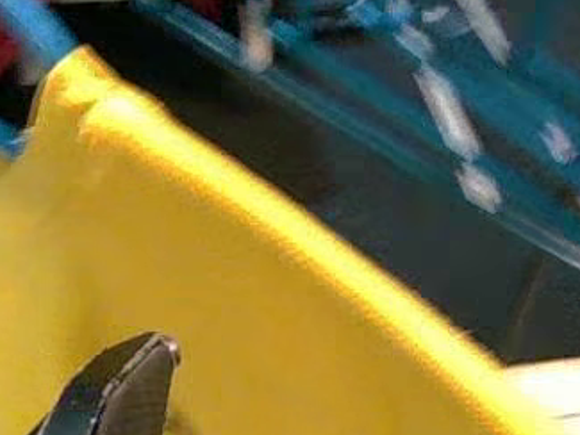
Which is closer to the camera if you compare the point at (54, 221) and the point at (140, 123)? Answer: the point at (140, 123)
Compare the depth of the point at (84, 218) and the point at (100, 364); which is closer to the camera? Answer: the point at (100, 364)
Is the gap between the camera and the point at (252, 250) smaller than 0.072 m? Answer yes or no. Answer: no
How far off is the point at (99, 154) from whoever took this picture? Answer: 0.190 m
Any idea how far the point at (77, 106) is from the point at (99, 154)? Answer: 0.013 m
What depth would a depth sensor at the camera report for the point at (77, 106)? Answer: 0.186 m
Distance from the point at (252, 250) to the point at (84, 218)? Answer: 0.059 m
